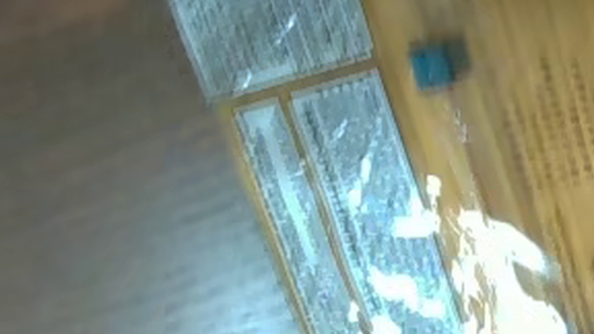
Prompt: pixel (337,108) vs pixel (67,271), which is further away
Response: pixel (67,271)

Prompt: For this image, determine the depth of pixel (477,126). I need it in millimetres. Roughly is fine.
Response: about 121 millimeters

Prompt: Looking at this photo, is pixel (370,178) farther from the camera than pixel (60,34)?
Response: no

